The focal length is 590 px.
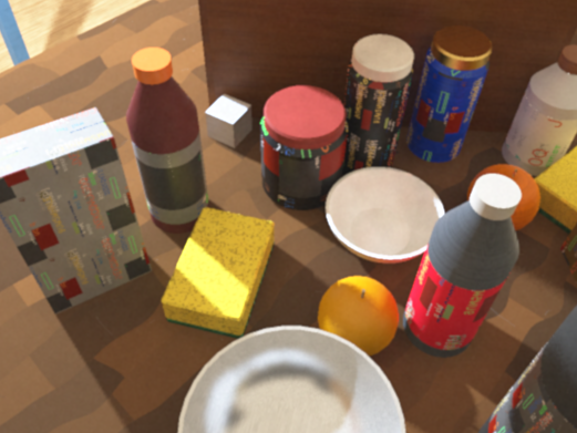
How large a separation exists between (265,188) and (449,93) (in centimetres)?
20.7

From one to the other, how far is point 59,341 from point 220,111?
29.0 cm

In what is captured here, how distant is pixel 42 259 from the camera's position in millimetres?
476

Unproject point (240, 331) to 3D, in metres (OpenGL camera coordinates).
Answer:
(-0.041, -0.099, -0.511)

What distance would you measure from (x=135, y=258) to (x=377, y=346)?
0.745ft

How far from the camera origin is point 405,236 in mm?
591

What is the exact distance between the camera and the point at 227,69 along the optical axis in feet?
2.129

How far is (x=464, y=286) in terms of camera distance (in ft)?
1.402

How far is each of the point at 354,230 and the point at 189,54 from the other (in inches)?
13.71

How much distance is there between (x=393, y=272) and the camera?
568 millimetres

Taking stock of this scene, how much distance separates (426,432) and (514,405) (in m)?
0.107

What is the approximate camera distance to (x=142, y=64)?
0.461 meters

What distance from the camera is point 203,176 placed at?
1.845ft

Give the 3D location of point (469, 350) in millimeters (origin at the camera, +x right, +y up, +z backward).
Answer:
(158, -117, -519)

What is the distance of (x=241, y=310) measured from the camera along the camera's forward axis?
50.0cm

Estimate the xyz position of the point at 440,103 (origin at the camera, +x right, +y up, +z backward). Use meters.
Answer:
(0.152, 0.113, -0.593)

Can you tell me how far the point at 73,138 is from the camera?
1.400ft
